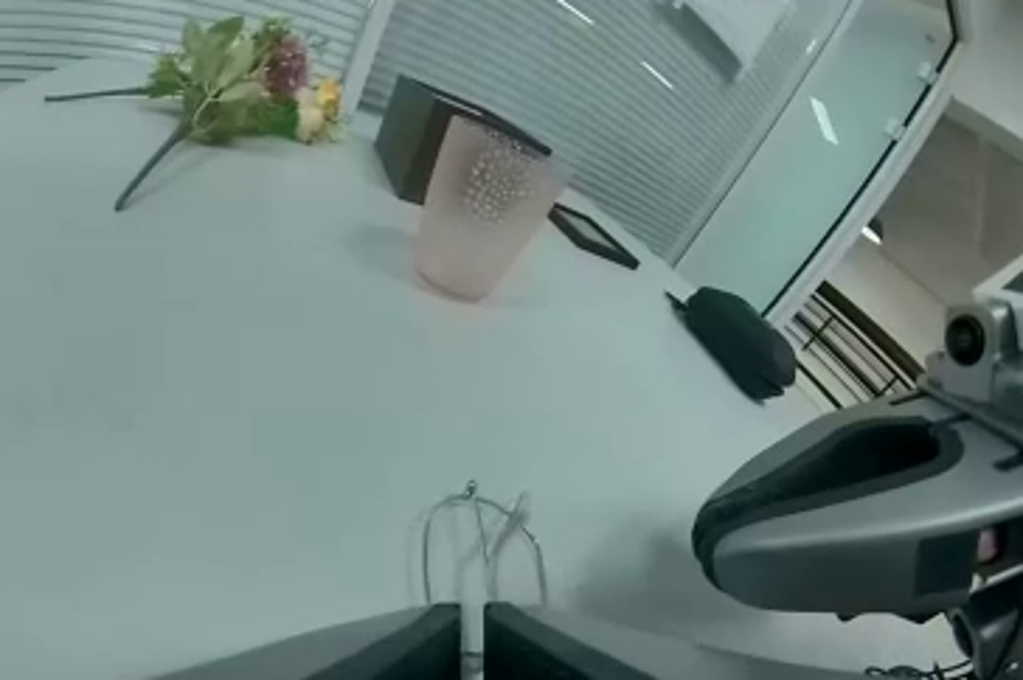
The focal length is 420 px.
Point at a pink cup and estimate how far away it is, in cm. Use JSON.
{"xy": [484, 209], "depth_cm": 22.0}
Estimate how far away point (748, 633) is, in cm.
16.3
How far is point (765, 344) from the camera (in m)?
0.38
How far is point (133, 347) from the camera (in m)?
0.14
